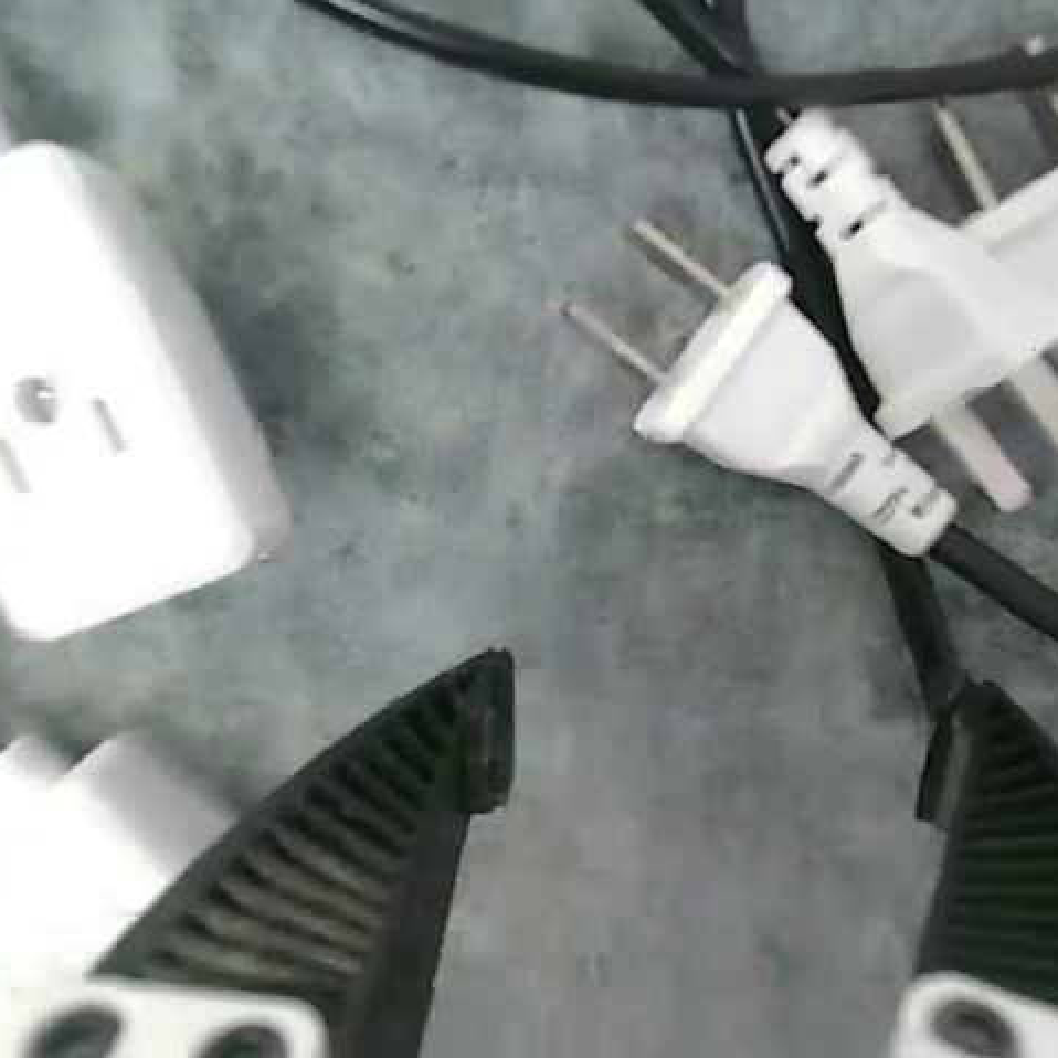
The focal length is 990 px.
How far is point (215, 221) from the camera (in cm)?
12.1
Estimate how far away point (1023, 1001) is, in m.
0.077
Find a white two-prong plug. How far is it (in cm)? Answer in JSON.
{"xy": [756, 394], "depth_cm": 11.8}
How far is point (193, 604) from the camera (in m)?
0.131
